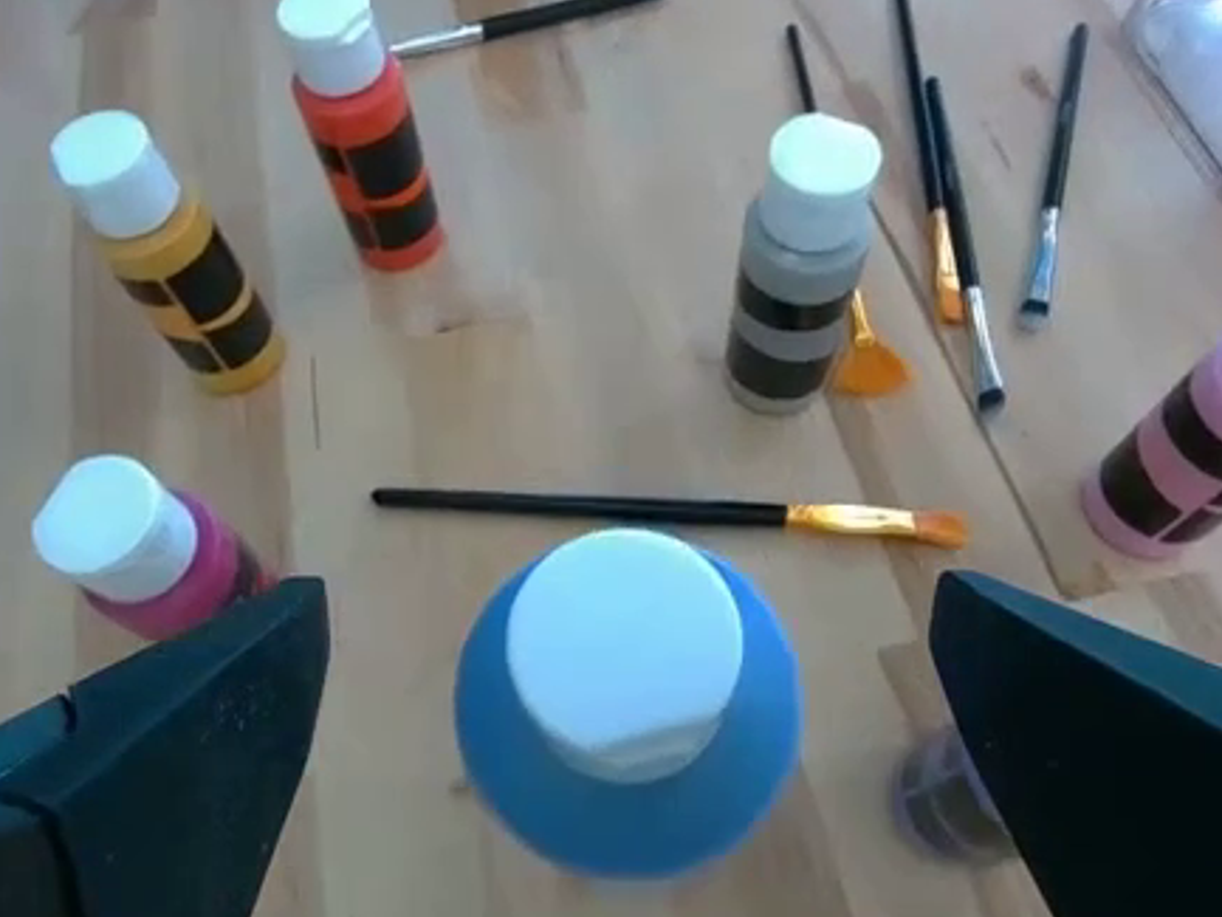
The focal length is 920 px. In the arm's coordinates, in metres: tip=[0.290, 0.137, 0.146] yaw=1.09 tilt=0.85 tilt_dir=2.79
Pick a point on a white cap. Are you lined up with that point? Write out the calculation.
White cap: pixel (625, 622)
Spot straight below the gripper: (655, 620)
Gap right in the image ≈ -0.003 m
Gap up in the image ≈ -0.001 m
Image right, in the arm's axes = (cos(yaw), sin(yaw)) = (cos(1.09), sin(1.09)) = (0.462, 0.887)
Image up, in the arm's axes = (-sin(yaw), cos(yaw)) = (-0.887, 0.462)
Move = gap right * image right + gap up * image up = -0.003 * (0.462, 0.887) + (-0.001) * (-0.887, 0.462) = (0.000, -0.003) m
Goal = tip + move = (0.290, 0.137) + (0.000, -0.003) = (0.290, 0.134) m
Distance to move = sqrt(0.000^2 + (-0.003)^2) = 0.003 m
Lined up (within 0.02 m)? 0.003 < 0.02, so yes
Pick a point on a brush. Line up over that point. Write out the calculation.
Brush: pixel (833, 517)
Spot straight below the gripper: (655, 620)
Gap right in the image ≈ 0.049 m
Gap up in the image ≈ 0.080 m
Image right, in the arm's axes = (cos(yaw), sin(yaw)) = (cos(1.09), sin(1.09)) = (0.462, 0.887)
Image up, in the arm's axes = (-sin(yaw), cos(yaw)) = (-0.887, 0.462)
Move = gap right * image right + gap up * image up = 0.049 * (0.462, 0.887) + 0.080 * (-0.887, 0.462) = (-0.048, 0.080) m
Goal = tip + move = (0.290, 0.137) + (-0.048, 0.080) = (0.242, 0.217) m
Distance to move = sqrt((-0.048)^2 + 0.080^2) = 0.093 m
Lined up already (within 0.02 m)? 0.093 >= 0.02, so no
